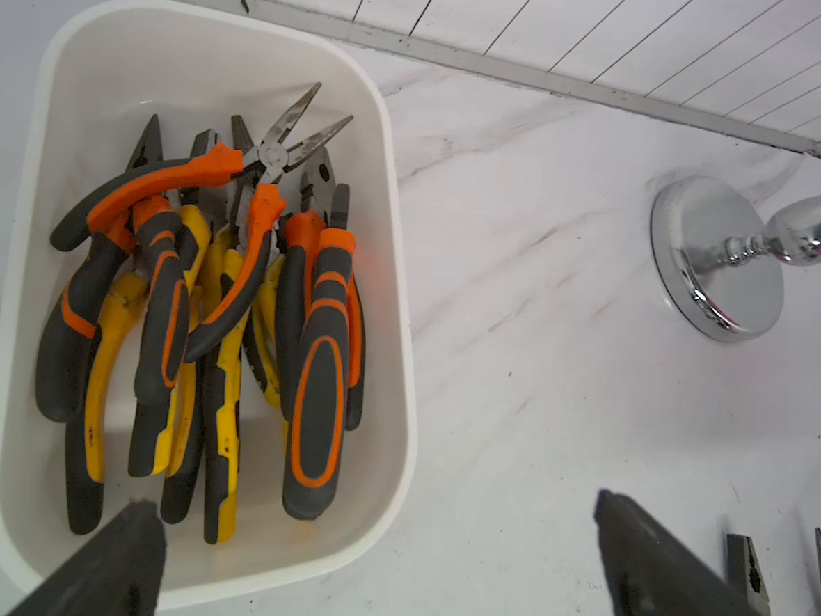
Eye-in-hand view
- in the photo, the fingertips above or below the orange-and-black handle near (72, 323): below
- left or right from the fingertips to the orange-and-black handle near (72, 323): left
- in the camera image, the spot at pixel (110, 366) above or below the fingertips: above
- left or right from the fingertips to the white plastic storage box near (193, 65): left
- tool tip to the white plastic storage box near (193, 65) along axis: 21.8 centimeters
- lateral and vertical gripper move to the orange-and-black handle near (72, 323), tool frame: left by 12.4 centimeters; down by 2.7 centimeters
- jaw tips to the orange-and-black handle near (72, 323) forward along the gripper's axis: 10.1 centimeters
